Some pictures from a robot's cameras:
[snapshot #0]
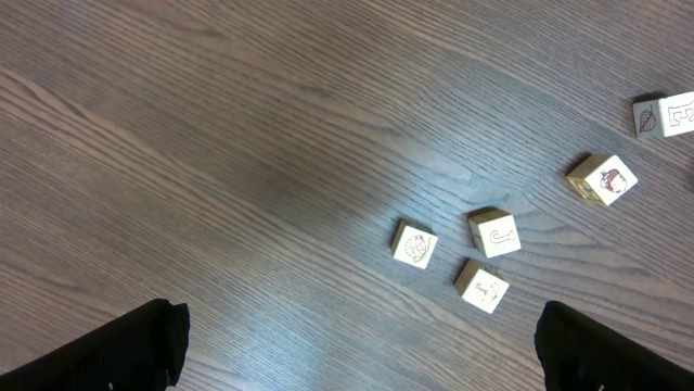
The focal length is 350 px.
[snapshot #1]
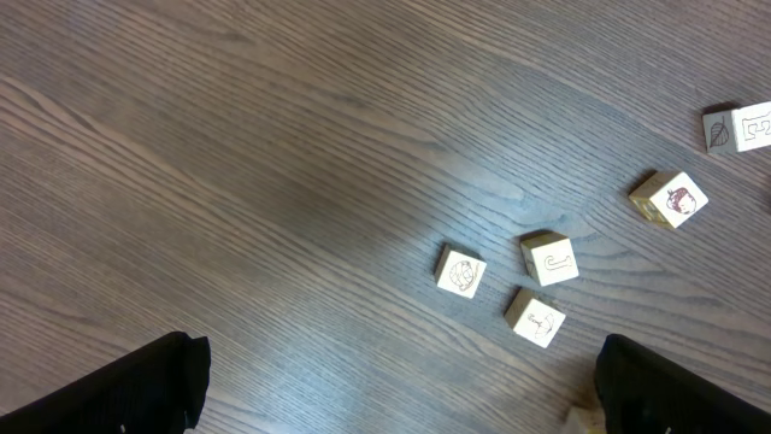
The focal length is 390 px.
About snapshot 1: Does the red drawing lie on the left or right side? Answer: right
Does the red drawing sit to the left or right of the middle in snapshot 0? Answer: right
